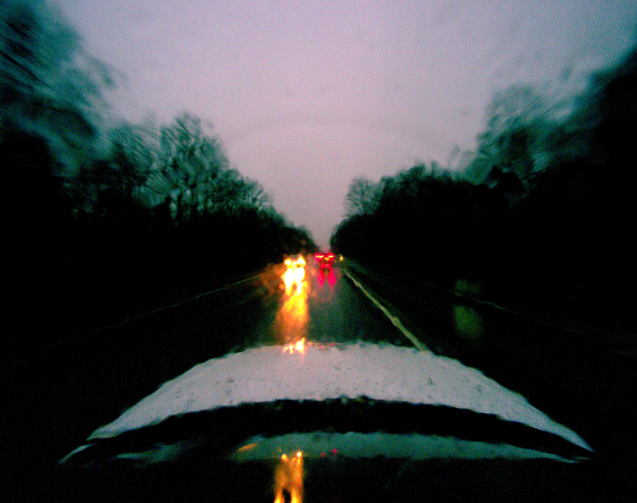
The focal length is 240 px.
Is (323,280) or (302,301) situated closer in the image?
(302,301)

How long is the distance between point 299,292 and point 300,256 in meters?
19.3

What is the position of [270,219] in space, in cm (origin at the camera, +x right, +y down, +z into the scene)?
(-885, -594, 4521)

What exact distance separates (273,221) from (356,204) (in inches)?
632

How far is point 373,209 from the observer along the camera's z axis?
123ft

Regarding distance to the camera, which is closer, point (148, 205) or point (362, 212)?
point (148, 205)

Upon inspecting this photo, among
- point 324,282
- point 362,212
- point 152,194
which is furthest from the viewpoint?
point 362,212

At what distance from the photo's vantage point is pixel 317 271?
83.8 ft

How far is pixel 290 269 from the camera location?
2834cm

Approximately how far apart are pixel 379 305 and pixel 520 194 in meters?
10.5

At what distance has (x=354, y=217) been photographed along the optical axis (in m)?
48.7

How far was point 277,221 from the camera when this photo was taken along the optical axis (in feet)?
151

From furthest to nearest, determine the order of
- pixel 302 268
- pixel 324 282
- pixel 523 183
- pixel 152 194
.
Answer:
1. pixel 302 268
2. pixel 324 282
3. pixel 152 194
4. pixel 523 183

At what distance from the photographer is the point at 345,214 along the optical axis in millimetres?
48505

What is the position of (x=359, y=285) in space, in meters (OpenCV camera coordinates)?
(1.87, 1.53, 11.01)

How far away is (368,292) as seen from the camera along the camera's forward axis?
890 centimetres

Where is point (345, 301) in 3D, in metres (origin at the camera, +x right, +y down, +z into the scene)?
(0.82, 1.51, 7.41)

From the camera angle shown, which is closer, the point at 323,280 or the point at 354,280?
the point at 354,280

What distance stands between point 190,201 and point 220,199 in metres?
3.38

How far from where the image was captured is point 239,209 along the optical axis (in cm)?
2547

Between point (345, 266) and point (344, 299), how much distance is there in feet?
58.6

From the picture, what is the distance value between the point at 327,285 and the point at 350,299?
17887 millimetres

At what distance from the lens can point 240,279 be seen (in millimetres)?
16730
